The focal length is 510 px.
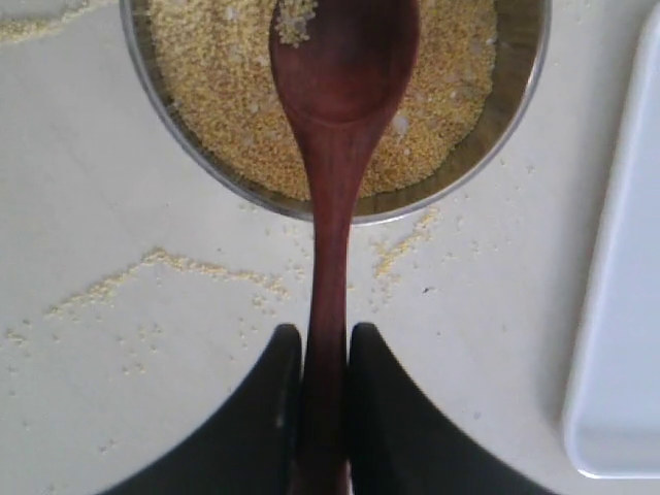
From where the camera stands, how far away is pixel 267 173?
0.178 metres

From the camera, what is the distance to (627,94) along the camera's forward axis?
25.6cm

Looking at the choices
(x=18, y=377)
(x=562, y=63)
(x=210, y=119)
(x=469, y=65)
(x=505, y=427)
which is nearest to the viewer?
(x=210, y=119)

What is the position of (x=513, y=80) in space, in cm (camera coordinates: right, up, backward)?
(6.6, 5.2, -18.3)

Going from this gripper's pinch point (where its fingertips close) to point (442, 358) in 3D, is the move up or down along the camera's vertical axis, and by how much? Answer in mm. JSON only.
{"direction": "down", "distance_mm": 35}

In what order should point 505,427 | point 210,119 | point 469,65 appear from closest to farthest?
point 210,119, point 469,65, point 505,427

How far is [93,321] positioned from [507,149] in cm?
20.6

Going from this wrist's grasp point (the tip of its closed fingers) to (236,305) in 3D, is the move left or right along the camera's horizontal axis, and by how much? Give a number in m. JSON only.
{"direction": "left", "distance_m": 0.041}

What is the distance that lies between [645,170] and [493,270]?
0.096 meters

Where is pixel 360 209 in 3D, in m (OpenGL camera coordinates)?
(0.011, 0.006, -0.178)

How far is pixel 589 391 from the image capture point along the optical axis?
10.94 inches

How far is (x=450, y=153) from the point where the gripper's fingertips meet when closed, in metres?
0.104

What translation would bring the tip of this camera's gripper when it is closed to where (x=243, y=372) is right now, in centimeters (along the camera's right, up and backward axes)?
(-3.9, -3.6, -11.7)

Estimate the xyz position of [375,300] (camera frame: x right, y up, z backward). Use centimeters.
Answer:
(2.3, -3.6, -24.6)

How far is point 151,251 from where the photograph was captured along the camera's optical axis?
0.220m

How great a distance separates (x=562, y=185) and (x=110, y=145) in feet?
0.698

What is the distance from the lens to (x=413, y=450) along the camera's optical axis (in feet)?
0.234

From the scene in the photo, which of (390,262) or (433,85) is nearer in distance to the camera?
(433,85)

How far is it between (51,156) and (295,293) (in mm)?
117

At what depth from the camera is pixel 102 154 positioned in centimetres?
20.9

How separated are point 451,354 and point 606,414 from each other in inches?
4.04

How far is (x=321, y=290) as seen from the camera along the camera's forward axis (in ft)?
0.341

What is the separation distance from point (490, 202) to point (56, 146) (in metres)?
0.195

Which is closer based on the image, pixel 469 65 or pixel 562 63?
pixel 469 65

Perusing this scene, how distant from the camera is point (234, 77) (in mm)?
173

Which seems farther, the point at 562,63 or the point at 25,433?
the point at 562,63

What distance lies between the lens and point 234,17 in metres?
0.173
